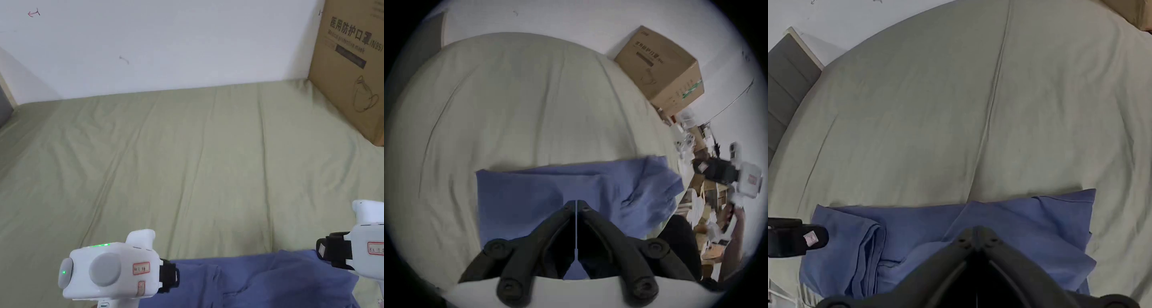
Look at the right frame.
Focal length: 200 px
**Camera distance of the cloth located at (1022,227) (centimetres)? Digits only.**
21

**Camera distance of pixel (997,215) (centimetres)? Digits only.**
23

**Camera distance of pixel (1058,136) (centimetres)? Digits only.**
26

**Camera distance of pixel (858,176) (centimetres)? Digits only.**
37

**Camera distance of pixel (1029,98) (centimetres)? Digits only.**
32

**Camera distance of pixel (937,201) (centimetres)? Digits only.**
28

